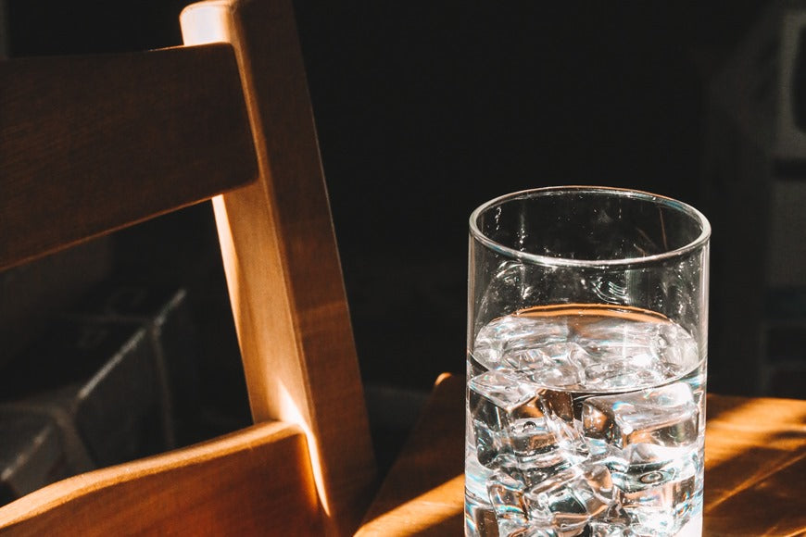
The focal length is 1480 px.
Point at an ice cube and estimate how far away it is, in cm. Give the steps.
Pixel: (643, 418)
Edges: (582, 419), (698, 415)
Size in the image = √((698 - 582)² + (419 - 415)²) = 116 px
True size ≈ 3.4 cm
Depth = focal length · true size / size in the image = 1480 · 3.4 / 116 = 43.4 cm
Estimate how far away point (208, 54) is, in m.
0.50
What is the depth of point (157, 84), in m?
0.48
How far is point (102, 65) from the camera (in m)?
0.47
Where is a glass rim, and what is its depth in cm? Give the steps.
Pixel: (590, 189)
Edges: (470, 224), (709, 228)
Size in the image = √((709 - 470)² + (228 - 224)²) = 239 px
True size ≈ 7.3 cm
Depth = focal length · true size / size in the image = 1480 · 7.3 / 239 = 45.2 cm
